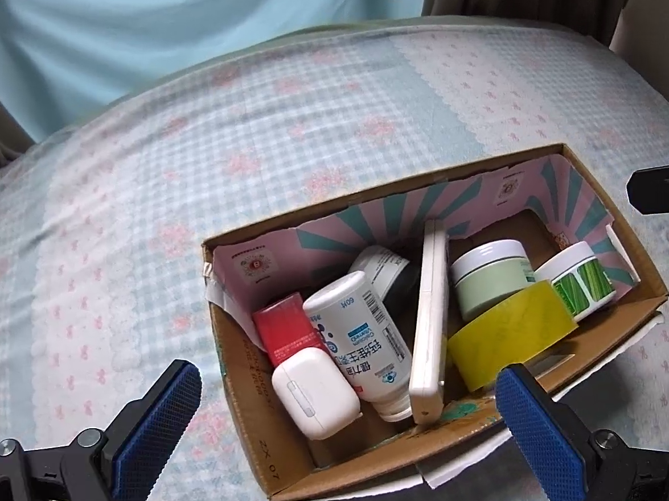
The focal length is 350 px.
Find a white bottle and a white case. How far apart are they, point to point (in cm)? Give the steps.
White bottle: at (354, 323), depth ≈ 21.9 cm
White case: at (427, 375), depth ≈ 18.8 cm
Gap across the image ≈ 4.8 cm
Depth gap = 21.9 − 18.8 = 3.1 cm
Straight-line distance = √(gap across the image² + depth gap²) = √(4.8² + 3.1²) = 5.7 cm
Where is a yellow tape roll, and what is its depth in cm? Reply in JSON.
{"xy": [531, 321], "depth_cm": 20.1}
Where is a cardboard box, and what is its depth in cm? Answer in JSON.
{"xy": [294, 467], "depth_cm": 19.5}
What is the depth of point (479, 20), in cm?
57.2
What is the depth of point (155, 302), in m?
0.310
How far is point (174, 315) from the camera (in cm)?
30.4
